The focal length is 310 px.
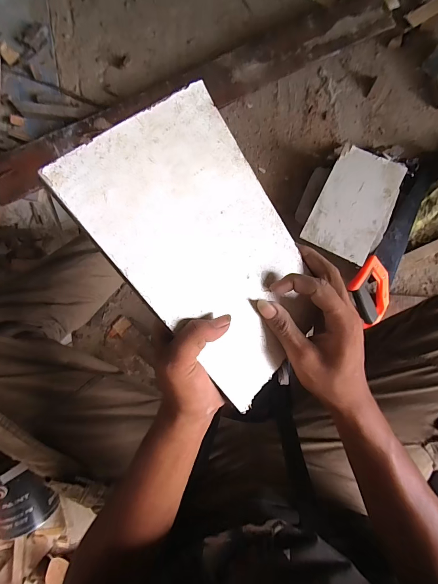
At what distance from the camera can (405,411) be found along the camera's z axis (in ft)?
1.350

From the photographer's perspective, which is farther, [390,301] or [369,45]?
[369,45]

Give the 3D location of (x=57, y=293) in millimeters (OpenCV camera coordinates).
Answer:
(-254, 2, 482)

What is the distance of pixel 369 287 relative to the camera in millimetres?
741

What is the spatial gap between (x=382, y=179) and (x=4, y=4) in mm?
1082

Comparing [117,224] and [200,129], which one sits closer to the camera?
[117,224]

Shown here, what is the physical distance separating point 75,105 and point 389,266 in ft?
2.855

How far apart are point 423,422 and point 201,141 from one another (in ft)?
1.427

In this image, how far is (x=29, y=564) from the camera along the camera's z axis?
27.00 inches

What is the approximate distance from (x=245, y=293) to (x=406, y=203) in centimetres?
63.8

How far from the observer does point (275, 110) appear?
0.786m

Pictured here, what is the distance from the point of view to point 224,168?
262 millimetres

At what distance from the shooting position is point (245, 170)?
0.894ft

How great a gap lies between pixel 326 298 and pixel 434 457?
30.9cm

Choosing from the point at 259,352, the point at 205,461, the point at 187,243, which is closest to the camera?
the point at 187,243

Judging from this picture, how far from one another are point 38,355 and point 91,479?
0.561ft

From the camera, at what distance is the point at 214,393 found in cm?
26.6

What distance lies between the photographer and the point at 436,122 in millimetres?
775

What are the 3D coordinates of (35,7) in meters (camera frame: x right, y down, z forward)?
(-0.494, -0.765, 0.813)

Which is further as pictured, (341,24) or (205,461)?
(341,24)

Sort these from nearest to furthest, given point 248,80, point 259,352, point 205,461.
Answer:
point 259,352, point 205,461, point 248,80

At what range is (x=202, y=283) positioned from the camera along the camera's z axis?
0.257m

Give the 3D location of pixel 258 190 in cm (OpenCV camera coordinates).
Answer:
(3.6, -9.4, 28.1)
